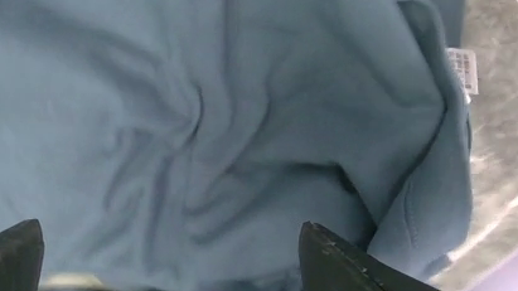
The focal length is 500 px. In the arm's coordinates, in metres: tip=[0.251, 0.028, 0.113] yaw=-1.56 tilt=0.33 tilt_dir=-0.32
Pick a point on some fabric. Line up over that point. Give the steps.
Fabric: pixel (174, 67)
Spot straight below the gripper: (153, 100)
Gap right in the picture ≈ 0.010 m
Gap up in the picture ≈ 0.013 m
Picture right, in the arm's axes = (cos(yaw), sin(yaw)) = (cos(-1.56), sin(-1.56)) = (0.011, -1.000)
Picture up, in the arm's axes = (-sin(yaw), cos(yaw)) = (1.000, 0.011)
Move = gap right × picture right + gap up × picture up = 0.010 × (0.011, -1.000) + 0.013 × (1.000, 0.011) = (0.013, -0.010) m
Target = tip + move = (0.251, 0.028) + (0.013, -0.010) = (0.264, 0.018) m
Length of the move = √(0.013² + (-0.010)²) = 0.016 m
Lined up before the move (within 0.02 m)? 0.016 < 0.02, so yes
